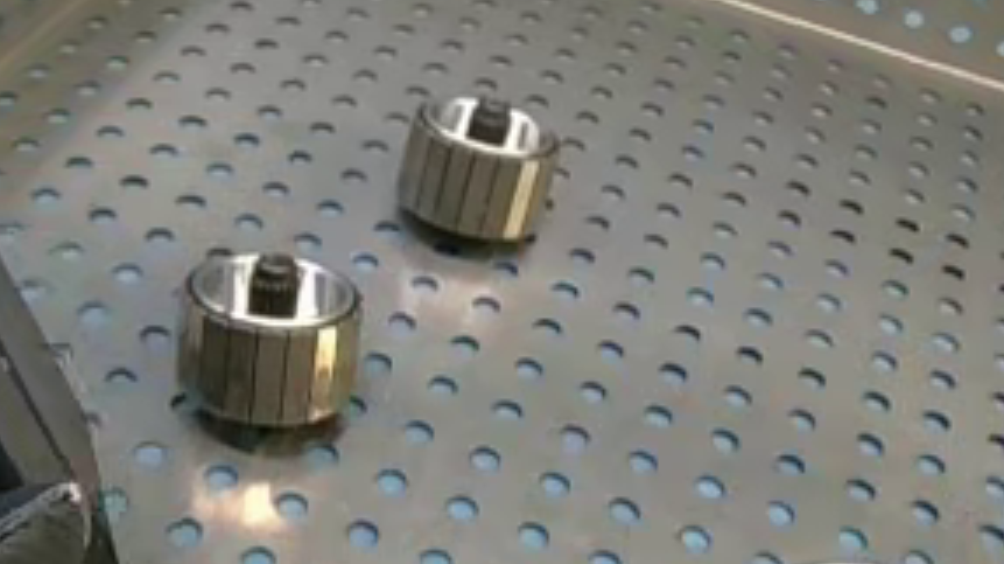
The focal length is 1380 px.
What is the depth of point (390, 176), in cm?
34.4
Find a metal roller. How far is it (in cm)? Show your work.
Location: (271, 320)
Edge pixels: (183, 339), (358, 339)
Span in the image = 358 - 183 = 175 px
Physical span ~ 3.4 cm
Depth = focal length * physical span / span in the image = 1380 * 3.4 / 175 = 26.8 cm
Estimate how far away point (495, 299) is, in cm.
31.5
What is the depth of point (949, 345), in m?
0.328
